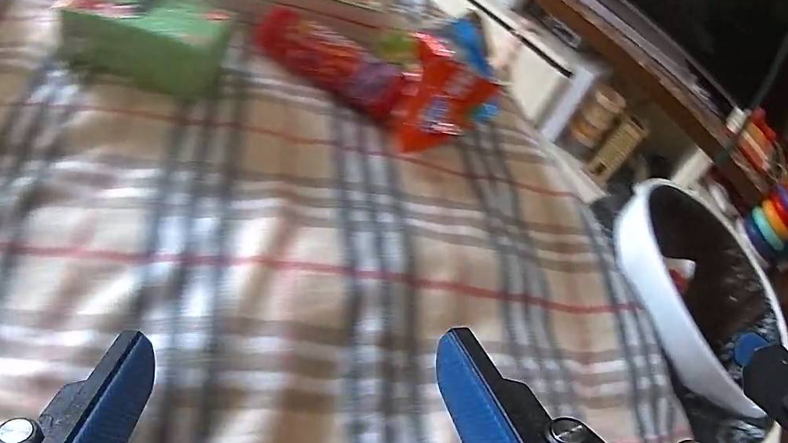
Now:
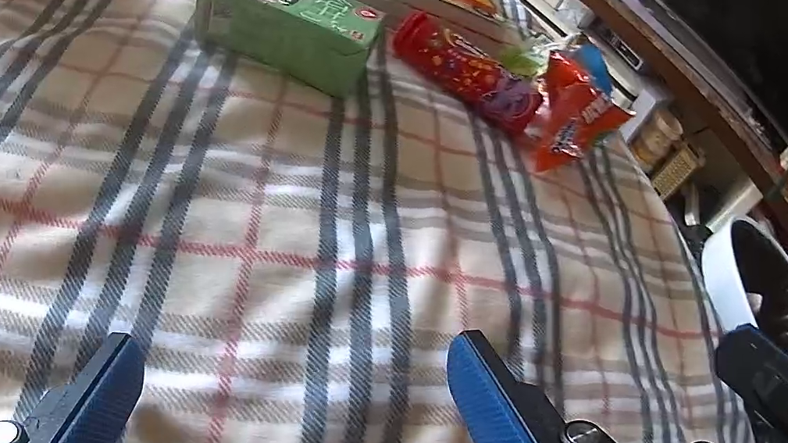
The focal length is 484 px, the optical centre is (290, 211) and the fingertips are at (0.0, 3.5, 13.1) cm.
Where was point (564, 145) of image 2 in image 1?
[434, 124]
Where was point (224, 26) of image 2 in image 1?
[80, 45]
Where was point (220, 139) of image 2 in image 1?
[67, 151]
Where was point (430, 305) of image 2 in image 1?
[251, 293]
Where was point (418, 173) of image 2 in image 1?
[261, 165]
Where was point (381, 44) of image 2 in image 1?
[243, 44]
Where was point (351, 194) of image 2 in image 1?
[184, 192]
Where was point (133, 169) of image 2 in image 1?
out of view
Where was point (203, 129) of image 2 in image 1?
[53, 144]
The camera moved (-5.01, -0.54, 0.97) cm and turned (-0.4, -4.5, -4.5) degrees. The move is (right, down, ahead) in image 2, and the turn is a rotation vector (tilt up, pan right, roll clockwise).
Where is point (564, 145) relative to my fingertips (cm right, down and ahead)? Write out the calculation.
In image 1: (434, 124)
Lens distortion: too large to triangulate
Depth by eye ≈ 23.0 cm
Right of the camera ≈ 14.8 cm
Down from the camera ≈ -3.6 cm
From the fingertips = (right, down, depth) − fingertips = (14.8, -3.6, 23.0) − (0.0, 3.5, 13.1) = (14.8, -7.1, 9.9) cm
Would the fingertips close on that exact spot? no
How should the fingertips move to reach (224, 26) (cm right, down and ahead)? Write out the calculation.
In image 1: (80, 45)
Lens distortion: too large to triangulate
Depth by eye ≈ 21.6 cm
Right of the camera ≈ -3.1 cm
Down from the camera ≈ -8.8 cm
From the fingertips = (right, down, depth) − fingertips = (-3.1, -8.8, 21.6) − (0.0, 3.5, 13.1) = (-3.1, -12.3, 8.5) cm
Would the fingertips close on that exact spot? no
